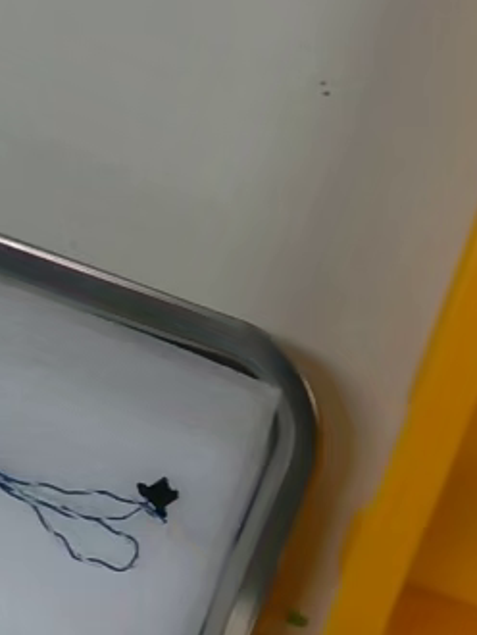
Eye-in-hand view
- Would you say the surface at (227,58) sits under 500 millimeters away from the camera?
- Yes.
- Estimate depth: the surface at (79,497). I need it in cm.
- 28 centimeters.
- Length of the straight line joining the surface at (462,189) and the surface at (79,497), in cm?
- 17 centimeters.
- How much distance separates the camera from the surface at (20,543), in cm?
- 28 centimeters.
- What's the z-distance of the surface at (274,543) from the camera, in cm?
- 24 centimeters.
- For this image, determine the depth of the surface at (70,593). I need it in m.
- 0.28 meters.
